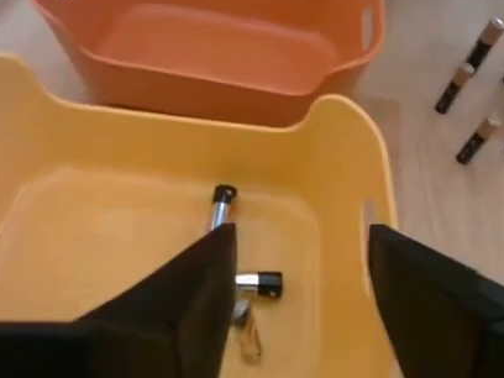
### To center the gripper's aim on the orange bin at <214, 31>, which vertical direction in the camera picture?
Up

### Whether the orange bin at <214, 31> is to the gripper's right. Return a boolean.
False

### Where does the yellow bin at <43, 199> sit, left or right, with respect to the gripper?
Left

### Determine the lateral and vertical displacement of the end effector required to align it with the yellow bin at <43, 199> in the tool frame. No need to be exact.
Left: 0.14 m and down: 0.04 m

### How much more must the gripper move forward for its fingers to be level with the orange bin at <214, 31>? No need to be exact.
Roughly 0.25 m

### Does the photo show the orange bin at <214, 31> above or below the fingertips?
Above

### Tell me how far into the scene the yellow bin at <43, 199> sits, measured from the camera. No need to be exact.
Roughly 0.22 m

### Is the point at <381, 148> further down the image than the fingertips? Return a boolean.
False

